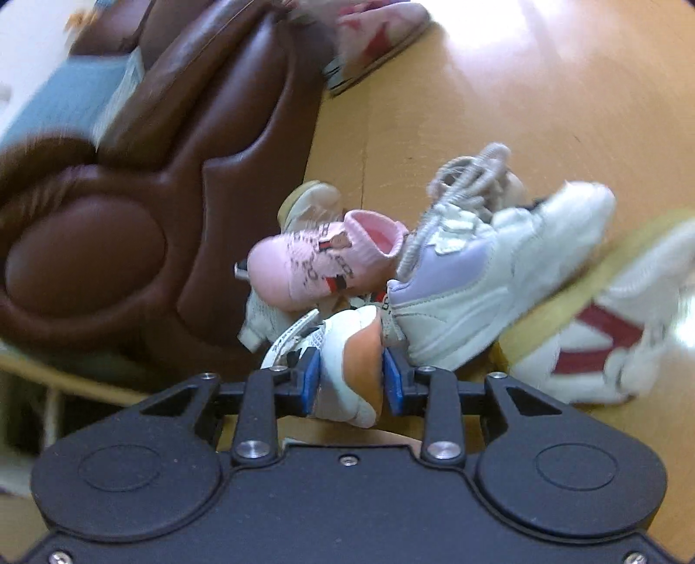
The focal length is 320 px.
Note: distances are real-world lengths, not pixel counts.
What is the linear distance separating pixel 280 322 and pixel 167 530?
23.7cm

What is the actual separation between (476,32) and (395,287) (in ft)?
1.346

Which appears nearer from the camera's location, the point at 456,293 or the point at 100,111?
the point at 456,293

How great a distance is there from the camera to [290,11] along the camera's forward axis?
512mm

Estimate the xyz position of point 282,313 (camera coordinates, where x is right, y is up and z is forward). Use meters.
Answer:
(-0.057, -0.025, 0.265)

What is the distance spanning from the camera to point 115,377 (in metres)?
0.292

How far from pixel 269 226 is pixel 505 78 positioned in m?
0.353

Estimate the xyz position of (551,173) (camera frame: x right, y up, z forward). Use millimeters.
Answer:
(165, 91, 219)

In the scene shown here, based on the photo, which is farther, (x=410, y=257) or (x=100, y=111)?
(x=100, y=111)

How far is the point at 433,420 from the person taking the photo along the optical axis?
0.068 m

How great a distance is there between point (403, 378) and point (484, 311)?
3.32 inches

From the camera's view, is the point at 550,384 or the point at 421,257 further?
the point at 421,257

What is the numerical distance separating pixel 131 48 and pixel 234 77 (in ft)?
2.424

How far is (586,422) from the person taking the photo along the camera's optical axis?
0.183ft

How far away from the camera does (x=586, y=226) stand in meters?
0.125

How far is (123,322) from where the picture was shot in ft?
0.865

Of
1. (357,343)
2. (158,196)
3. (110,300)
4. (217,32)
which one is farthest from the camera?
(217,32)

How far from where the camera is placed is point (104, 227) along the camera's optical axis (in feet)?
0.850

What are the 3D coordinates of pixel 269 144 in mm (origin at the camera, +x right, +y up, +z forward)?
(-125, 214, 454)

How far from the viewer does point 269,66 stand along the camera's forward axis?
1.575ft

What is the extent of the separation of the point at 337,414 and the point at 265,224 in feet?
1.107

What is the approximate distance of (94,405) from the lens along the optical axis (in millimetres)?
272

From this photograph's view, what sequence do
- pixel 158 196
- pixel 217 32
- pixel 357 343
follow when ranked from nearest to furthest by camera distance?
pixel 357 343 → pixel 158 196 → pixel 217 32
